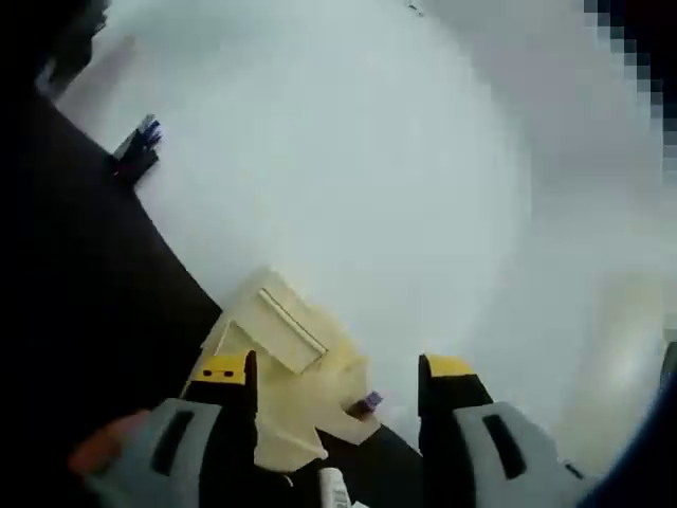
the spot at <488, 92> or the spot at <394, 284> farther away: the spot at <488, 92>
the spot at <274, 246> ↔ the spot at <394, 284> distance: 32.6 cm
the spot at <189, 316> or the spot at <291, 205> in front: the spot at <189, 316>
